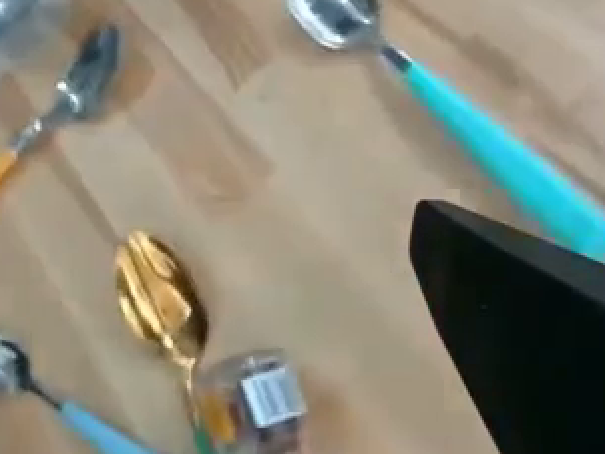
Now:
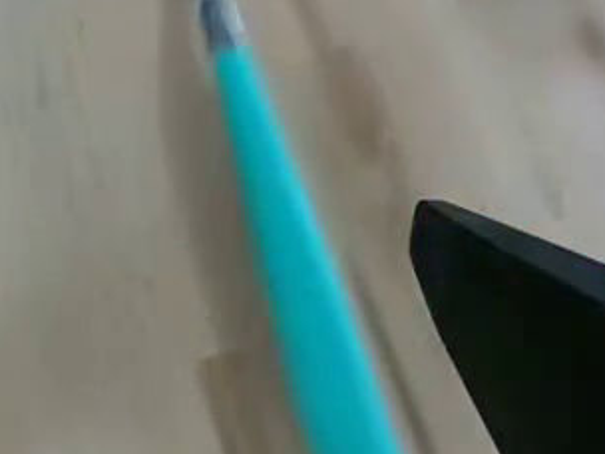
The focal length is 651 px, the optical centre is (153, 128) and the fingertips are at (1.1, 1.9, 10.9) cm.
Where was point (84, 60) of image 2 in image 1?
[335, 110]
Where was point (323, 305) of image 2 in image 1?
[527, 165]
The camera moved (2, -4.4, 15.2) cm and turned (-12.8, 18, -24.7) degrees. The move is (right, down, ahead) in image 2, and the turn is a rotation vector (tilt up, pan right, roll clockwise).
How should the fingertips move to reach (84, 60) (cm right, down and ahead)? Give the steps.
Match in image 1: (335, 110)
Lens distortion: small
With the camera's turn undone = (335, 110) rotated by (12.8, -18, 24.7) degrees = (155, 2)
Shift in x = 155 - 84 = 71 px
Pixels from centre = 155 - 153 = 2 px
Depth = (focal length * move right - pixels from centre * move ahead) / shift = (651 * 2 - 2 * 15.2) / 71 = (1302 - 30.4) / 71 = 1271.6 / 71 = 17.9 cm
Right of the camera = (x - centre x) * depth / focal length = (84 - 153) * 17.9 / 651 = -1.9 cm
Down from the camera = (y - centre y) * depth / focal length = (60 - 128) * 17.9 / 651 = -1.9 cm
Offset = (right, down, depth) - fingertips = (-1.9, -1.9, 17.9) - (1.1, 1.9, 10.9) = (-3.0, -3.8, 7.0) cm
Would the fingertips close on that exact spot? no
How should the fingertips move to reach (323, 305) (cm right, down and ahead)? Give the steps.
Match in image 1: (527, 165)
Lens distortion: small
With the camera's turn undone = (527, 165) rotated by (12.8, -18, 24.7) degrees = (279, 121)
Shift in y = 121 - 305 = -184 px
Pixels from centre = 121 - 128 = -7 px
Depth = (focal length * move down - pixels from centre * move ahead) / shift = (651 * (-4.4) - (-7) * 15.2) / (-184) = (-2864.4 - (-106.4)) / (-184) = -2758 / (-184) = 15.0 cm
Right of the camera = (x - centre x) * depth / focal length = (323 - 153) * 15.0 / 651 = 3.9 cm
Down from the camera = (y - centre y) * depth / focal length = (305 - 128) * 15.0 / 651 = 4.1 cm
Offset = (right, down, depth) - fingertips = (3.9, 4.1, 15.0) - (1.1, 1.9, 10.9) = (2.8, 2.2, 4.1) cm
Would the fingertips close on that exact spot? no
